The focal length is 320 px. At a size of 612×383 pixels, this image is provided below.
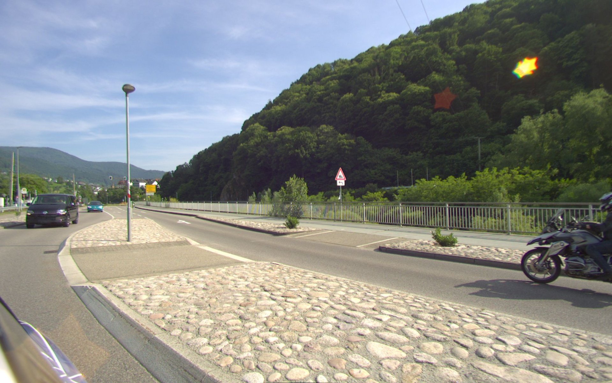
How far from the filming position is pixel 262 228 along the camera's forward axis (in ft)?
57.8

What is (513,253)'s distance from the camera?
8564 mm

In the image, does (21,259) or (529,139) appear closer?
(21,259)

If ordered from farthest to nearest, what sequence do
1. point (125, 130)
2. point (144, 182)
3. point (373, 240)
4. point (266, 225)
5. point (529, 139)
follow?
point (144, 182) > point (529, 139) > point (266, 225) > point (373, 240) > point (125, 130)

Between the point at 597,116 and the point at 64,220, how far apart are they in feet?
243

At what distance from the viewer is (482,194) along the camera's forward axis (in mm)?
44902

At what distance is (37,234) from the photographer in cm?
1468

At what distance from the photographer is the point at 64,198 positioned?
66.5 ft

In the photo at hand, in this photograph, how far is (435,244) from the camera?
34.7 feet

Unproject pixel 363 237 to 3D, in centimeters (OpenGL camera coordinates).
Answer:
(260, -189, -1320)

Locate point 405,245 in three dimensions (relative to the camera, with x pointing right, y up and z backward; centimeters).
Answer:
(350, -179, -1070)

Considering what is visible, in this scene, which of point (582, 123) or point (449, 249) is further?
point (582, 123)

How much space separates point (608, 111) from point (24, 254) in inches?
3105

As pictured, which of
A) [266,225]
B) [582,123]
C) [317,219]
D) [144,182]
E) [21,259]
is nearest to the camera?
[21,259]

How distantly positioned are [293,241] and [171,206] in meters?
44.7

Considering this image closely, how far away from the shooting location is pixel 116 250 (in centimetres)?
991

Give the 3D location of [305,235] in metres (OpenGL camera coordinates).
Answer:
(0.21, -2.01, -14.65)

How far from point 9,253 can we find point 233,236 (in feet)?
25.1

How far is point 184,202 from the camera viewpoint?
45.9 m

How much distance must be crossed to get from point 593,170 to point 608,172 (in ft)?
6.00

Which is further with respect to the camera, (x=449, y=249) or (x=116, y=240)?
(x=116, y=240)

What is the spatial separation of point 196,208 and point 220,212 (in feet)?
27.4

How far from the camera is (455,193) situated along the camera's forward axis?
49.8m
